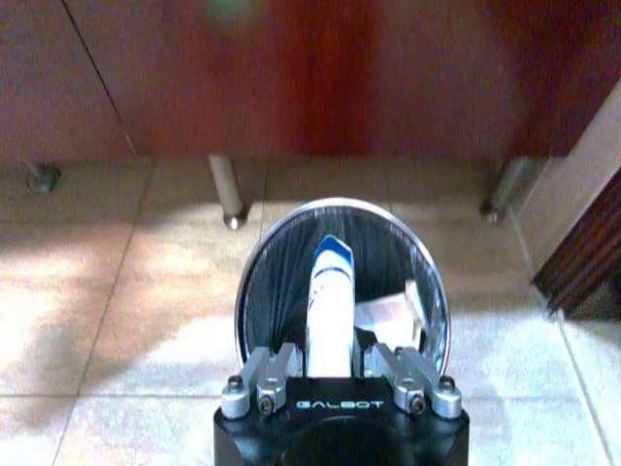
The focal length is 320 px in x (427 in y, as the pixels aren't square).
Given point (x=559, y=177) and point (x=133, y=186), return the one farther from the camera. Reply in plain English. -> Looks like point (x=133, y=186).
Distance of point (x=435, y=103) from the lens? A rough figure will do. Reply in plain English. -> Point (x=435, y=103) sits about 484 mm away.
which is nearer, point (x=247, y=201) or point (x=345, y=25)
Reply in plain English. -> Closer: point (x=345, y=25)
Can you estimate how far point (x=133, y=186) is from point (x=345, y=25)? A rough figure will do. Reply in plain English. -> Roughly 612 mm in a straight line.
What depth would a depth sensor at the camera report for point (x=570, y=213)? A rough figure will do. Reply in plain English. -> Point (x=570, y=213) sits about 553 mm away.
